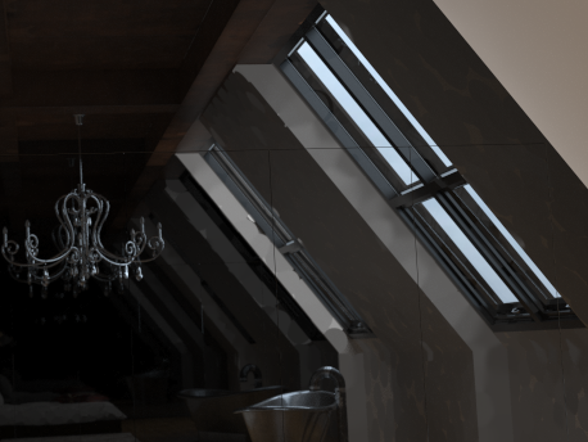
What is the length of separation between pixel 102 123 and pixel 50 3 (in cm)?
59

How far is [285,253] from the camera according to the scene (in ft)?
16.9

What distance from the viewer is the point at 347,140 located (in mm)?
5283

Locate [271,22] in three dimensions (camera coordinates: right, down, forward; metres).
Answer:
(-0.11, -0.91, 5.27)

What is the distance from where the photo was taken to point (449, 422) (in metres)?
5.23

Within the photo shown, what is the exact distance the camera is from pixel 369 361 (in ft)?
17.0

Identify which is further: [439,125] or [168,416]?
[439,125]

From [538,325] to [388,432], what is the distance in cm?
87

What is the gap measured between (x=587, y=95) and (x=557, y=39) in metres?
0.29

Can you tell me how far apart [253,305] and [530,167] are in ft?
4.83

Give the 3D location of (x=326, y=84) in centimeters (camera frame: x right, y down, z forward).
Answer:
(15, -63, 529)

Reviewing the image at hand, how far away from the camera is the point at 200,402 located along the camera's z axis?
499 cm

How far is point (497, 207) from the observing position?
5407 mm

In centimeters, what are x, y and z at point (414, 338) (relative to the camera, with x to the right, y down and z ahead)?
(54, 53, 525)

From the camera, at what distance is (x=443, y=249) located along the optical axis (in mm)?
5326

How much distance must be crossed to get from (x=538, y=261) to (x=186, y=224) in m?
1.65

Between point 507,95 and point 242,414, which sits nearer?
point 242,414

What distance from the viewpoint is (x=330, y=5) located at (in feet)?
17.5

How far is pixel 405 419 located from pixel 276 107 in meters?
1.53

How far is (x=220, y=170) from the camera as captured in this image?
5136 mm

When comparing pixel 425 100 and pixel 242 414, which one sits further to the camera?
pixel 425 100
